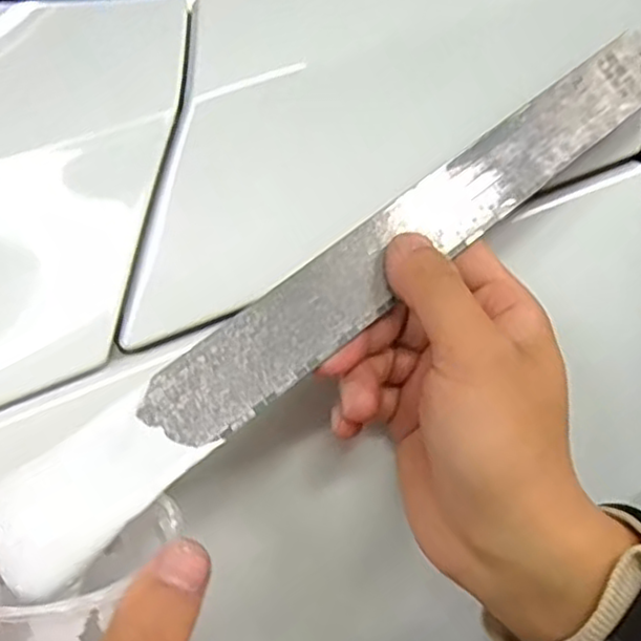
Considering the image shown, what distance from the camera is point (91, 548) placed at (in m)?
0.220

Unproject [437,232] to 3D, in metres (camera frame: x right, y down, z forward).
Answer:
(0.046, -0.034, 0.292)

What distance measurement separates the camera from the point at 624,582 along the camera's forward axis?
9.48 inches

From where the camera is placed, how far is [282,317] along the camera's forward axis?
261 mm

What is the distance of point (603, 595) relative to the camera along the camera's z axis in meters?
0.241

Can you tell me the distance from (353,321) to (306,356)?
0.89 inches

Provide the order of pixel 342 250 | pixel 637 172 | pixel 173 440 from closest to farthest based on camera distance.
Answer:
pixel 173 440
pixel 342 250
pixel 637 172

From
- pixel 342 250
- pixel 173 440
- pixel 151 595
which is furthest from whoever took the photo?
pixel 342 250

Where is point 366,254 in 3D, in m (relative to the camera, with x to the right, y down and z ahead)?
(0.017, -0.024, 0.278)

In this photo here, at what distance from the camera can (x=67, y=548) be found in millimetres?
217

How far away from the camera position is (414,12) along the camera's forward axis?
0.406 m

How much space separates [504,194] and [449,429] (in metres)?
0.112

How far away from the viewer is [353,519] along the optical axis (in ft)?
1.063

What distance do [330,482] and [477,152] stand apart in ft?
0.497

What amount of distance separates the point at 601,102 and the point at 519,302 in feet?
0.382

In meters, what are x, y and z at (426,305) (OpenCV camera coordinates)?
(0.037, -0.005, 0.258)

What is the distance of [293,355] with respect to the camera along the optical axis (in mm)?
259

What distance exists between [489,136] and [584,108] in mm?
52

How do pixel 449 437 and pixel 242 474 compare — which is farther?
pixel 242 474

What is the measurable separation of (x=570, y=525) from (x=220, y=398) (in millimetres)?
126

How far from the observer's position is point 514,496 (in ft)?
0.788

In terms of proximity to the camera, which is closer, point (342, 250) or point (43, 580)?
point (43, 580)

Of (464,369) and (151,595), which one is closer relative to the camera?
(151,595)
